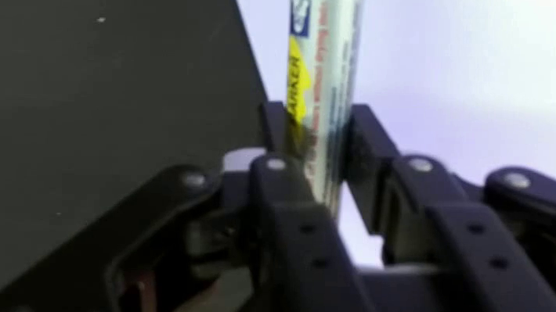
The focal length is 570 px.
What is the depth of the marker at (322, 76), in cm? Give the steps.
True size ≈ 1.8 cm
Endpoints: (287, 73), (354, 79)
Apparent size = sqrt((354 - 287)^2 + (79 - 73)^2) = 67 px
Depth = focal length * true size / apparent size = 570 * 1.8 / 67 = 15.3 cm
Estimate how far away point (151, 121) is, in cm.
23.8
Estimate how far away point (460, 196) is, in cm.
11.4
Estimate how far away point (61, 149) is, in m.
0.245
